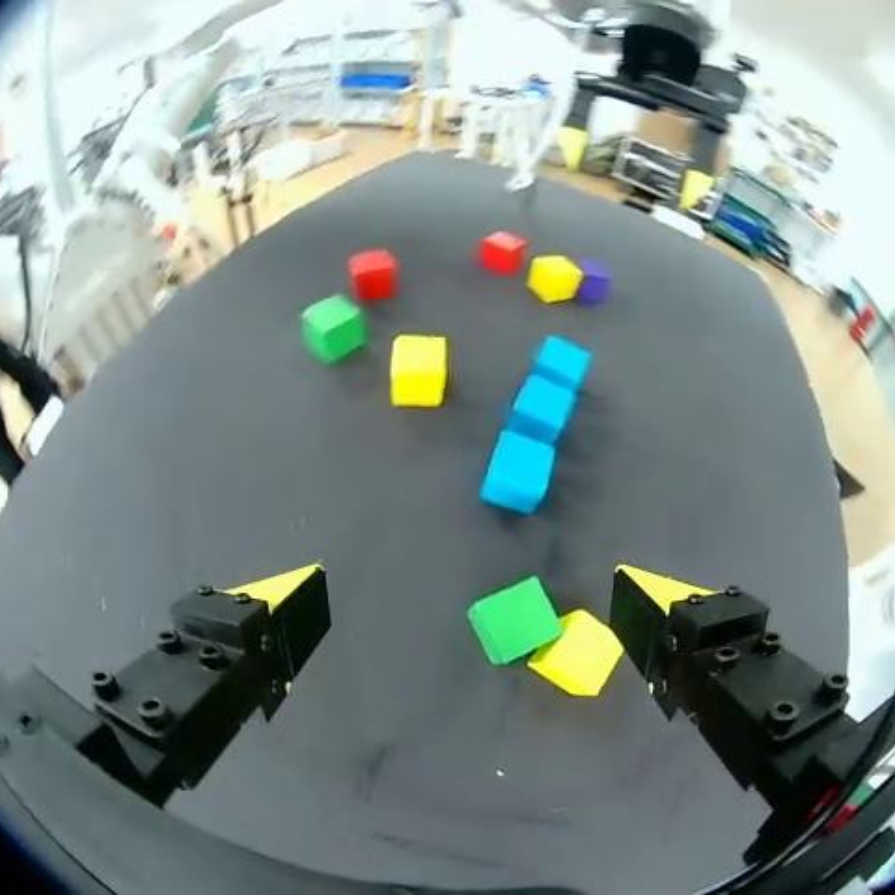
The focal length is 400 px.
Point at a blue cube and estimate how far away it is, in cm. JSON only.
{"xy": [515, 480], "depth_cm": 19.4}
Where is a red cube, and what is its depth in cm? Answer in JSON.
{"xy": [502, 250], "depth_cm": 33.1}
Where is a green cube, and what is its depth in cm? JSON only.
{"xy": [515, 619], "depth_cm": 15.4}
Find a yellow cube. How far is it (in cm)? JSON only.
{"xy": [577, 662], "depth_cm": 14.6}
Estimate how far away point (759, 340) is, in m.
0.395
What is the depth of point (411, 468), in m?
0.220
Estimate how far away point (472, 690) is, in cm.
15.7
